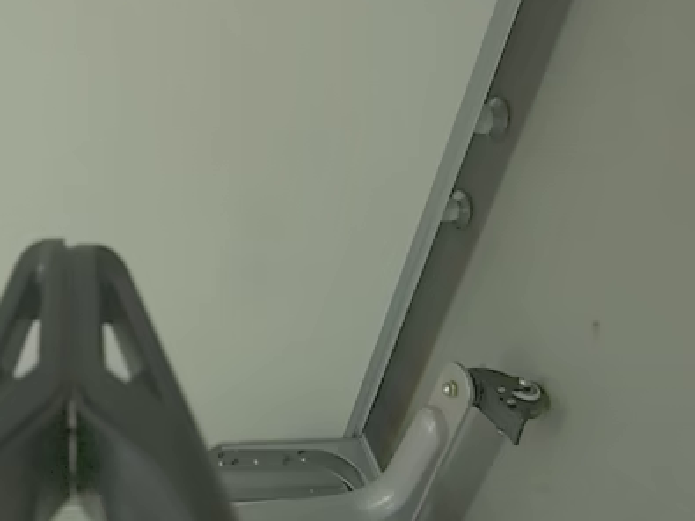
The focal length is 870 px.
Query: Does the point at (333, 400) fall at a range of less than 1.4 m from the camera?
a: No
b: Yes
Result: b: Yes
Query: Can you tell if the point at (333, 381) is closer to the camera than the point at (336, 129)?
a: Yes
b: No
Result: b: No
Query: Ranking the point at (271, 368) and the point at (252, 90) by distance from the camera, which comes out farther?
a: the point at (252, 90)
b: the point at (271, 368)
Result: b: the point at (271, 368)
